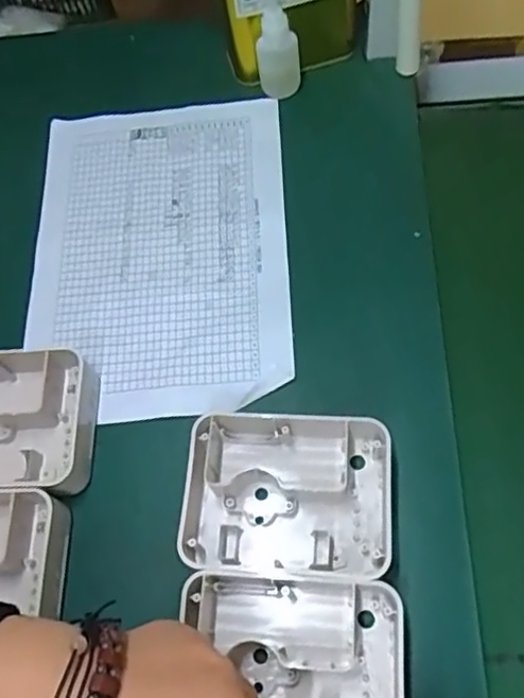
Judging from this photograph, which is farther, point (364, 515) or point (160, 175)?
point (160, 175)

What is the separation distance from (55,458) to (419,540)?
259 mm

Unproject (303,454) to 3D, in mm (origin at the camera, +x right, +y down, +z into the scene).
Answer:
(29, 73, 465)

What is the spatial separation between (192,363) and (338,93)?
0.281m

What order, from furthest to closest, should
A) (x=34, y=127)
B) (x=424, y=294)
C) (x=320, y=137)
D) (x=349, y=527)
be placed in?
1. (x=34, y=127)
2. (x=320, y=137)
3. (x=424, y=294)
4. (x=349, y=527)

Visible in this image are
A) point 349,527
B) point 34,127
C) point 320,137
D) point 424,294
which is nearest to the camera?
point 349,527

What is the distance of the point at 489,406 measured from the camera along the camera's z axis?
47.0 cm

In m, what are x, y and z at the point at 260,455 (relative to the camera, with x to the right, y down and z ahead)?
(-0.001, 0.074, 0.465)

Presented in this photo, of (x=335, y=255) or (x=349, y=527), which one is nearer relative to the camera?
(x=349, y=527)

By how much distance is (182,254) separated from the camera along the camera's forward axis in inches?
21.26

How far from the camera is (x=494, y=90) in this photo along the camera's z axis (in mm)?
676

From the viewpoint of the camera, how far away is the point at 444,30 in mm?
1224

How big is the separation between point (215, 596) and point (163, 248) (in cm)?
27.1

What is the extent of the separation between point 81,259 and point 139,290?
62 mm

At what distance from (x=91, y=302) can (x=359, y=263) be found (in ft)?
0.713

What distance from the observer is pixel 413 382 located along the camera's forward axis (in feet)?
1.605

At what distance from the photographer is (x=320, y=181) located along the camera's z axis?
1.845 ft

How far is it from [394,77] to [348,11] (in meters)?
0.068

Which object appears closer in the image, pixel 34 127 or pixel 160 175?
pixel 160 175

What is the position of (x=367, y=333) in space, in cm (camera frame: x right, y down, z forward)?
(8.1, -1.2, 51.5)

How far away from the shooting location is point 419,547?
17.18 inches

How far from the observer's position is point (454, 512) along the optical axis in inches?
17.50

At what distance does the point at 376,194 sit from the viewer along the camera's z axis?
560 millimetres
